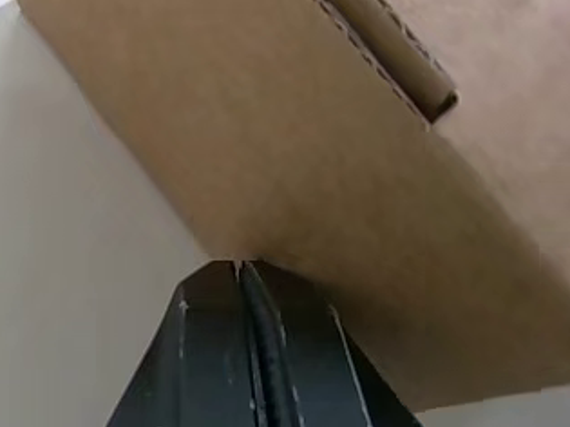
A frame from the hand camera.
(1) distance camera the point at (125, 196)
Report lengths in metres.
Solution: 0.111 metres
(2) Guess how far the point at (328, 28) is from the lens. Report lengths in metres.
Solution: 0.063 metres
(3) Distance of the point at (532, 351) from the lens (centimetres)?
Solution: 6.8 centimetres
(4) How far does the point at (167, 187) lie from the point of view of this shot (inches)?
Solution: 4.3 inches
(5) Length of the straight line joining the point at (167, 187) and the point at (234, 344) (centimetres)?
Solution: 4.4 centimetres
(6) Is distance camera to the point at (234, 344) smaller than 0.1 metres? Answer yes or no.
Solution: yes
